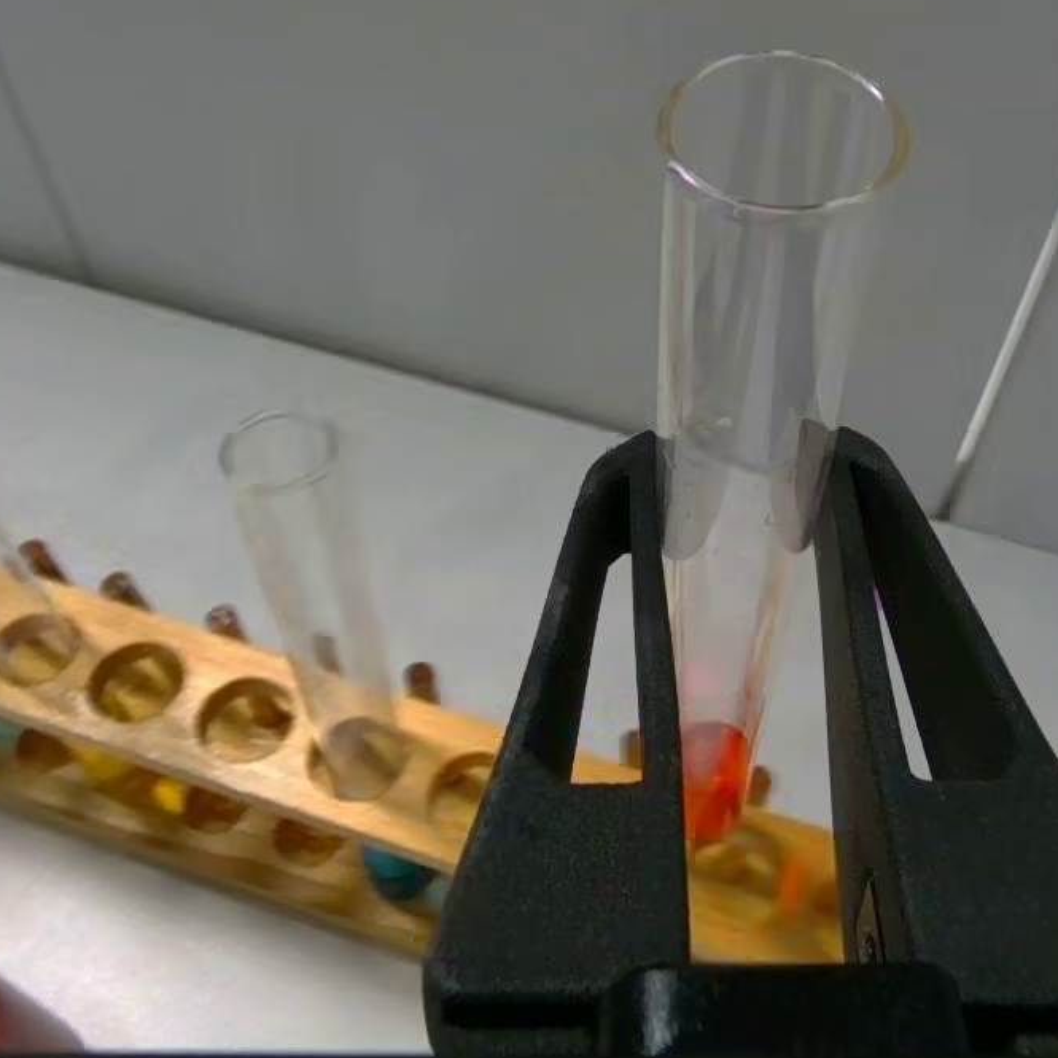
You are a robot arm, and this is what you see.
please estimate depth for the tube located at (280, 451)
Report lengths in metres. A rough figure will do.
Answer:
Roughly 0.16 m
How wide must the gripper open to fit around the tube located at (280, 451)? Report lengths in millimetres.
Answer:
Roughly 16 mm
